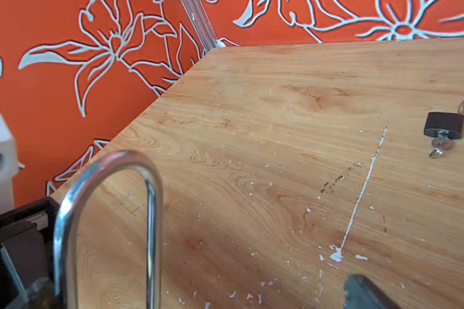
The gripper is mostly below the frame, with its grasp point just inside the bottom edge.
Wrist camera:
Along the tool's pointing axis, how far past the tip is the small black padlock located at (x=444, y=126)?
A: 22.8 cm
B: 50.5 cm
C: 33.9 cm
Answer: A
How far should you strafe to line up with the small black padlock located at (x=444, y=126)?
A: left 26.5 cm
B: right 26.5 cm
Answer: B
